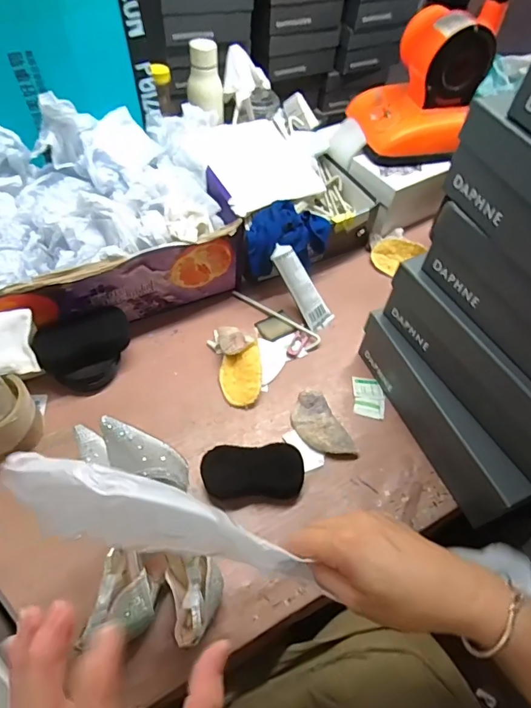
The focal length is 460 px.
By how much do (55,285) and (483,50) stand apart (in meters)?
0.75

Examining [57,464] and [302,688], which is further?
[302,688]

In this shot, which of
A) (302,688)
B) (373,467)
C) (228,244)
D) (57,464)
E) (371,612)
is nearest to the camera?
(371,612)

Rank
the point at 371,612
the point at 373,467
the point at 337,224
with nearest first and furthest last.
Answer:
the point at 371,612 < the point at 373,467 < the point at 337,224

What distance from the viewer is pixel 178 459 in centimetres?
47.0

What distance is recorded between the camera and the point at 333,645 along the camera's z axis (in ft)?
1.73

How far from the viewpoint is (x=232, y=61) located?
2.909 feet

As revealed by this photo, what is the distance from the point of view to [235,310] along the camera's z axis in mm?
761

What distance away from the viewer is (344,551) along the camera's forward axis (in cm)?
31.6

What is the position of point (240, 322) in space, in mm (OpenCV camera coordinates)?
(-39, -51, 742)

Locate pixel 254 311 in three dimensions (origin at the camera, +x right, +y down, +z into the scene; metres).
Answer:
(-0.017, -0.070, 0.761)

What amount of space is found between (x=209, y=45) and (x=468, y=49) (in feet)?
1.43

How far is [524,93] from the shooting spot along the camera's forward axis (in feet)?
1.27

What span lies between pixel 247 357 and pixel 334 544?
378 mm

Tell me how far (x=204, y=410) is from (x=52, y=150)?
0.44 metres

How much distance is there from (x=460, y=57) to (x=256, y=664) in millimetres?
928

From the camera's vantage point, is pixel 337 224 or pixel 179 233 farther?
pixel 337 224

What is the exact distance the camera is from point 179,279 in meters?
0.70

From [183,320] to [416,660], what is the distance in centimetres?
54.2

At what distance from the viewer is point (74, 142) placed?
69.2 cm

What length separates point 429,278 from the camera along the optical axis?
1.831 ft

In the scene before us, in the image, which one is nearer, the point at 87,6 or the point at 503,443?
the point at 503,443

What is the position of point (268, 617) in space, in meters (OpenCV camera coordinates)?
(0.003, 0.289, 0.508)
